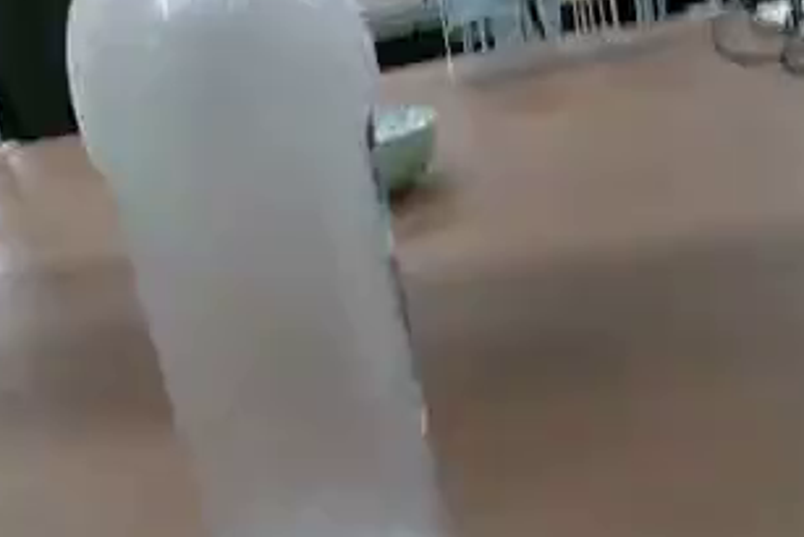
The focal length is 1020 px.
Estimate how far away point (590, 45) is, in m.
1.399
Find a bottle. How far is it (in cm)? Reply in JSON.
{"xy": [223, 64], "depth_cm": 26.7}
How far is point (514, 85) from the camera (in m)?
1.250
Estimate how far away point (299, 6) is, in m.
0.276
